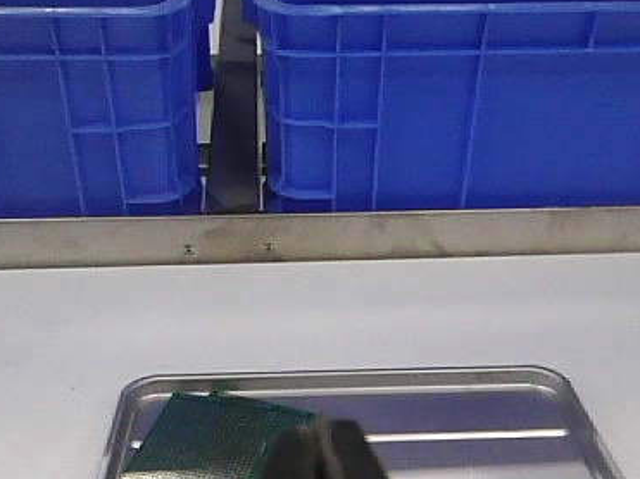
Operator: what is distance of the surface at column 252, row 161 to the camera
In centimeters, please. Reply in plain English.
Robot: The surface at column 252, row 161 sits about 63 centimetres away.
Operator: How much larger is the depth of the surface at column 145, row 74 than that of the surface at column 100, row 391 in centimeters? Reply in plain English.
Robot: 7 centimetres, approximately.
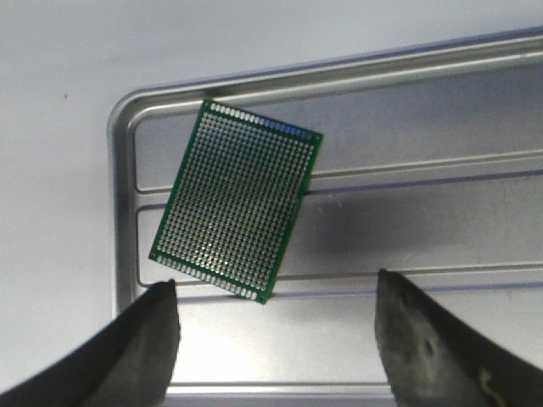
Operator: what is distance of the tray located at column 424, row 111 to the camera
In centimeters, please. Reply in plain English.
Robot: The tray located at column 424, row 111 sits about 17 centimetres away.
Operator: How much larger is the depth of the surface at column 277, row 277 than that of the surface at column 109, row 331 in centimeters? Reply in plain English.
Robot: 9 centimetres, approximately.
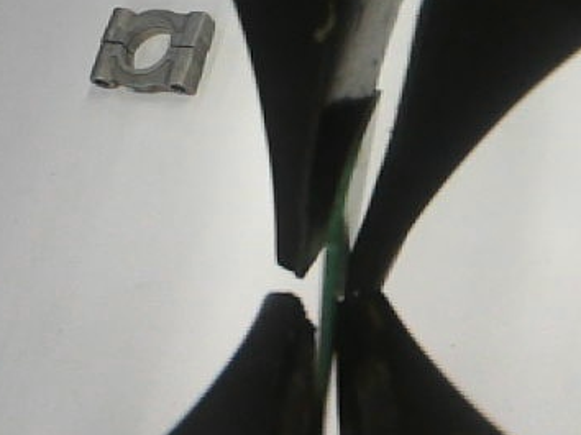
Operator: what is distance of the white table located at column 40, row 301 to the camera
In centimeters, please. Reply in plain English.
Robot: The white table located at column 40, row 301 sits about 34 centimetres away.
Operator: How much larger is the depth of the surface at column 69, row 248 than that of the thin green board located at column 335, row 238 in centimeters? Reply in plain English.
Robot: 21 centimetres, approximately.
